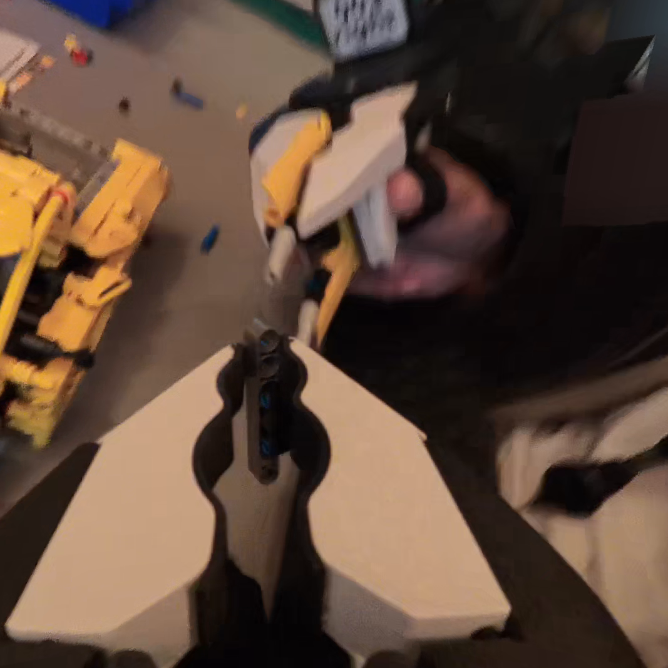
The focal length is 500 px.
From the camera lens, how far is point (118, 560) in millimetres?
65

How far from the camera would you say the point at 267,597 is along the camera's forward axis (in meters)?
0.189

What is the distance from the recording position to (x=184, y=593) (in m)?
0.062

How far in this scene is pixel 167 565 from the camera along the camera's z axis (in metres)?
0.065

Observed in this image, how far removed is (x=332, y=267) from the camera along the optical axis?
213 millimetres

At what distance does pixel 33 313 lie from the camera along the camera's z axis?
0.176m

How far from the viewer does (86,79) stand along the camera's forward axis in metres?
0.379

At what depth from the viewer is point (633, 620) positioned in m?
0.258

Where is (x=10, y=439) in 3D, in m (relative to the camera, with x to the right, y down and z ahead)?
(-0.127, 0.041, 0.178)

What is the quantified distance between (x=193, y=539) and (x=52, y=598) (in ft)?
0.066

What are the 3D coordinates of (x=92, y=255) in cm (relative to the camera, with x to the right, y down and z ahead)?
(-10.1, -3.1, 20.1)

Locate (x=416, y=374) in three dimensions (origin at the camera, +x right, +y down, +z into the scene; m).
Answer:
(0.044, 0.026, 0.300)

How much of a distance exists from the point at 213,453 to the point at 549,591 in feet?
0.196

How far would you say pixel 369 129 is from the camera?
200 mm
